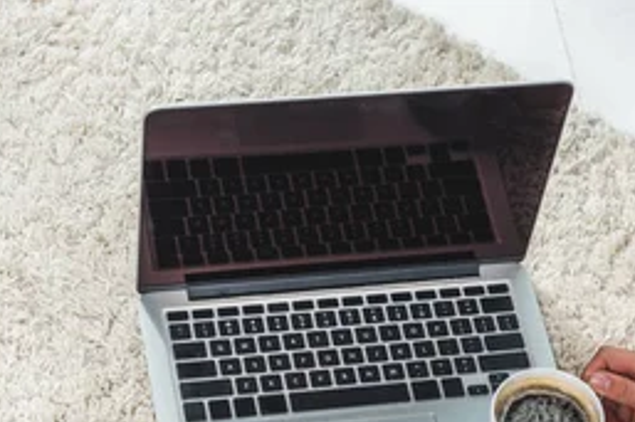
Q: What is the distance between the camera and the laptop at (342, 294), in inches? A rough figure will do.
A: 66 in
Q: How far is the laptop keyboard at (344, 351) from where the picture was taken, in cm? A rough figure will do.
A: 166 cm
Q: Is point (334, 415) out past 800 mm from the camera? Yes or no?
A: yes
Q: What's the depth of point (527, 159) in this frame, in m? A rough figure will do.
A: 1.61 m
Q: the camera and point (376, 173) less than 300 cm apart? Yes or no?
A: yes
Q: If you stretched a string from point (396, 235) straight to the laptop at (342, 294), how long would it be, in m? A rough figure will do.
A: 0.06 m
